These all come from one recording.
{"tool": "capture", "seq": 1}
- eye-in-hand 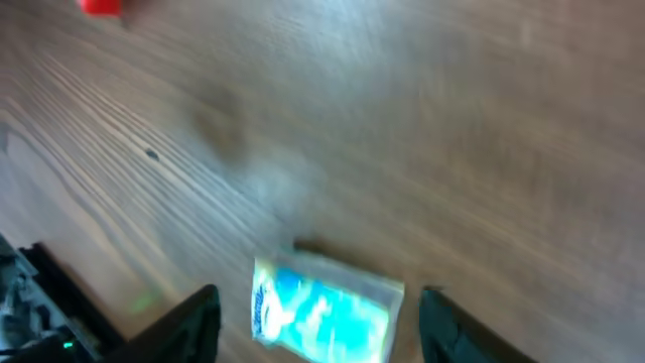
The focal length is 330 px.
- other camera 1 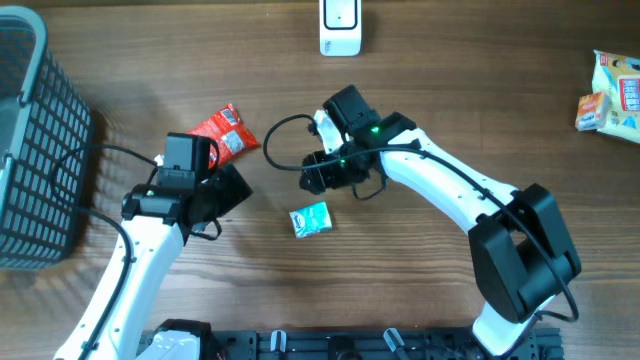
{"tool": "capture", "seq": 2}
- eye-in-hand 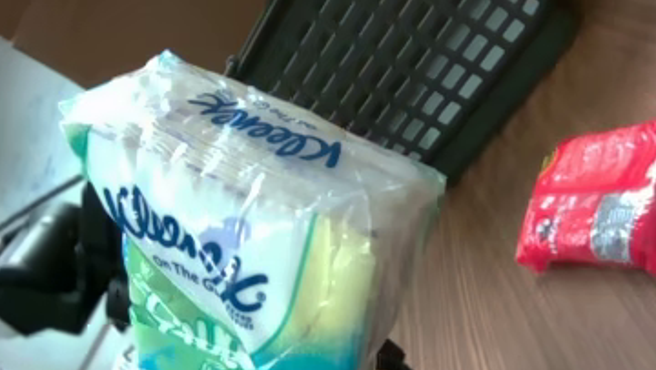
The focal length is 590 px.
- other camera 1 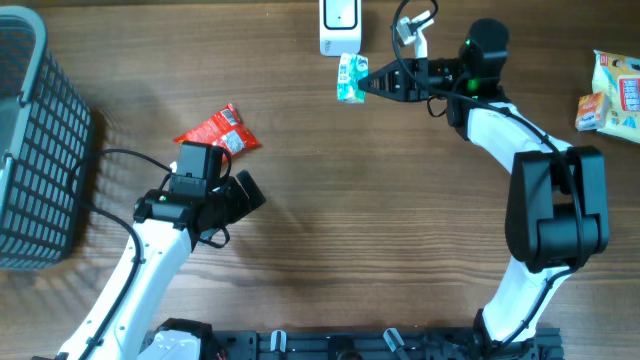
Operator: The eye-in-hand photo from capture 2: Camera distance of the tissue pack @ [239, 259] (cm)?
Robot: It's roughly 8.0 centimeters from the lens.
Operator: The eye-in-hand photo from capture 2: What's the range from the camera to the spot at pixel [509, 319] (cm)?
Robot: 45.6 centimeters, roughly.
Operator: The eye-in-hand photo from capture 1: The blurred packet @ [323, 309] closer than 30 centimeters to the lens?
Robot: yep
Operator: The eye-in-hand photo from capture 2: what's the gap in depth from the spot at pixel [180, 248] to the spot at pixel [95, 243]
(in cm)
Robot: Depth difference is 27.3 centimeters.
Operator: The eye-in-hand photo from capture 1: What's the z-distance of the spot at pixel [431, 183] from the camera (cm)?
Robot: Looks like 14.4 centimeters.
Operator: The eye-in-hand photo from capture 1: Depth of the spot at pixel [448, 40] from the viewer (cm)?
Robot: It's 12.9 centimeters away.
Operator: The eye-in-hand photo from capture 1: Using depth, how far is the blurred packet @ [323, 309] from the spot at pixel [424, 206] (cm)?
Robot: I get 6.5 centimeters.
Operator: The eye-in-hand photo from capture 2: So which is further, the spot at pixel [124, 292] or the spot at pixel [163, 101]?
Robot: The spot at pixel [124, 292] sits farther back.
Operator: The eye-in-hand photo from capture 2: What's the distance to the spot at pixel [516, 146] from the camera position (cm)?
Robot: Close to 58.1 centimeters.
